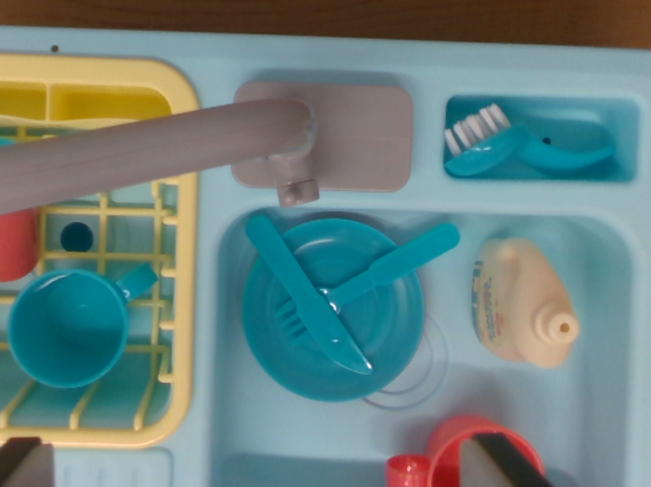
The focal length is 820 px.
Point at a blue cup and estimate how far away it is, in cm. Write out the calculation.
Position in the image: (66, 329)
Edge pixels: (79, 270), (86, 385)
Size in the image = √((86 − 79)² + (385 − 270)²) = 115 px
Actual size ≈ 5.8 cm
Depth = focal length × actual size / size in the image = 820 × 5.8 / 115 = 41.4 cm
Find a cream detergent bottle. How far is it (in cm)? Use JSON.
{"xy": [521, 300], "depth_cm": 37.5}
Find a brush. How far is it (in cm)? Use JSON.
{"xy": [494, 142], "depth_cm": 37.8}
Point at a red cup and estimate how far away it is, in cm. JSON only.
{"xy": [442, 448], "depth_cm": 42.1}
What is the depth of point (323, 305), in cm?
43.8
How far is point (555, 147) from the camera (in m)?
0.399
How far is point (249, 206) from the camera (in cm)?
39.0
